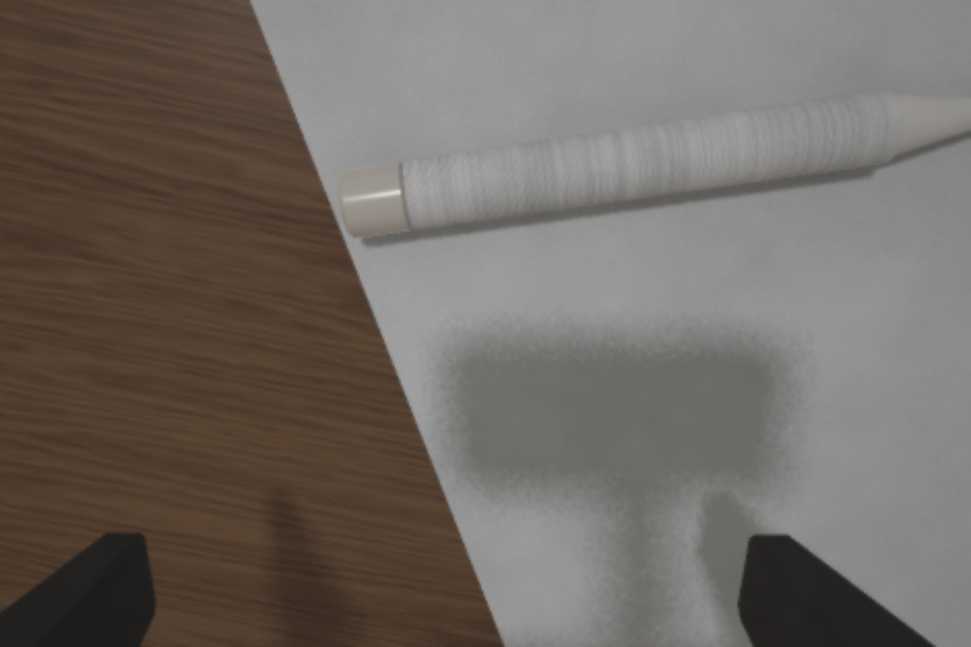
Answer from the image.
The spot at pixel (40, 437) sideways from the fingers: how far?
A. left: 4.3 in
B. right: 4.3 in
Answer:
A
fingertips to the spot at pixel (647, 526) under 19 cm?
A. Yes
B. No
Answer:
A
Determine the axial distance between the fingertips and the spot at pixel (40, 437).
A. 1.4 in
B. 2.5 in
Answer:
B
